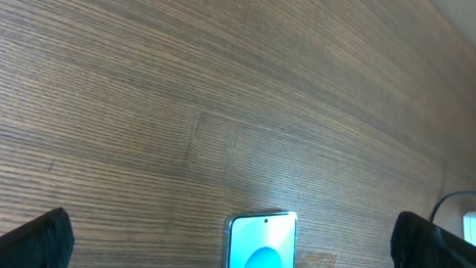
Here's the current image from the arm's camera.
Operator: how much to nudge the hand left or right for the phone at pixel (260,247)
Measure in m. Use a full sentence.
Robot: Relative to the jaws, the side-to-side position of the phone at pixel (260,247) is 0.019 meters right.
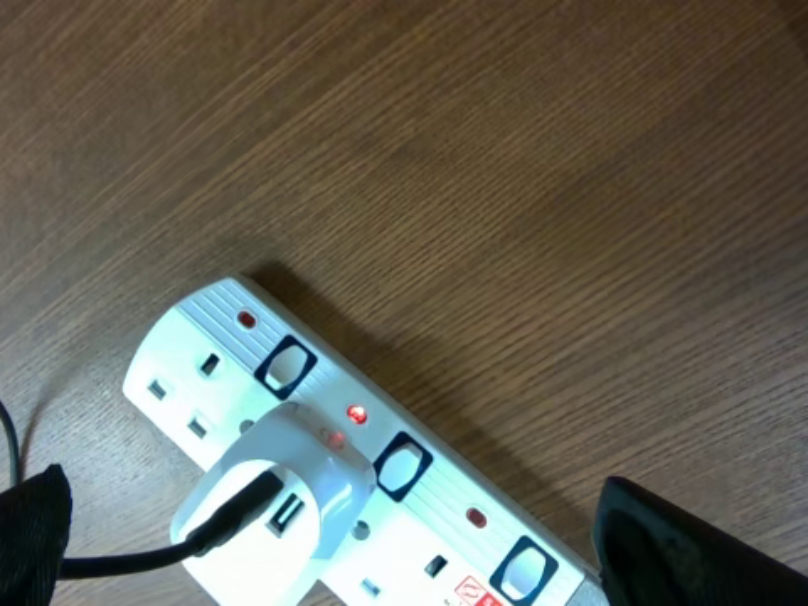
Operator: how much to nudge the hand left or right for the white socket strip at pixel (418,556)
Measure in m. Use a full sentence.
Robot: Relative to the jaws, the side-to-side position of the white socket strip at pixel (418,556) is 0.029 meters right.
